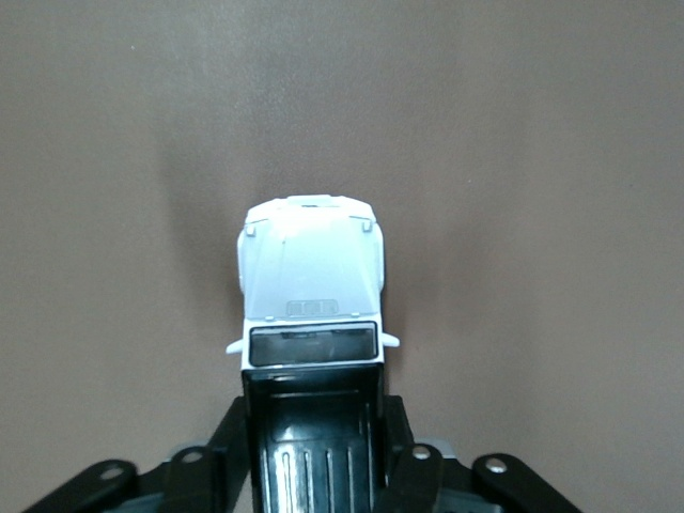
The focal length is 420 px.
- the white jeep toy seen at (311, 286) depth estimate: 0.140 m
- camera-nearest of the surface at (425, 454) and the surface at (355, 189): The surface at (425, 454)
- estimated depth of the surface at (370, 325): 0.139 m
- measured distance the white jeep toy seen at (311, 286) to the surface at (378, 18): 0.107 m
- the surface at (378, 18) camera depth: 0.159 m
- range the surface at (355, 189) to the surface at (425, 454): 0.100 m
